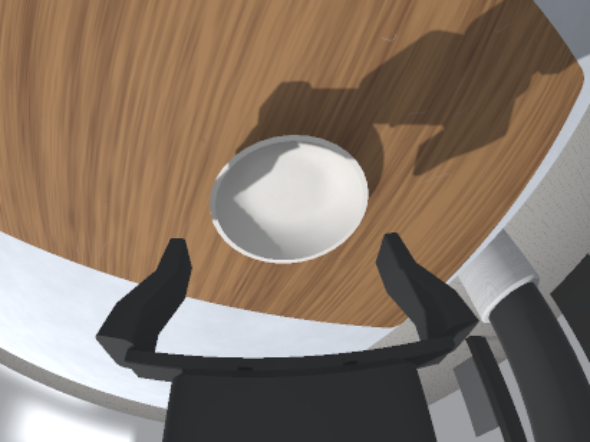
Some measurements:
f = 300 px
Quick one: is the surface at (465,45) leftward of the tool tip? -> Nope.
How far does the arm still need to advance before the fingertips are even with the surface at (465,45)? Roughly is fine. -> 2in in the pointing direction.
In the gripper's frame of reference, is the surface at (465,45) up or down from the jaws' axis, and how much? Roughly is fine. -> You need 4in up.
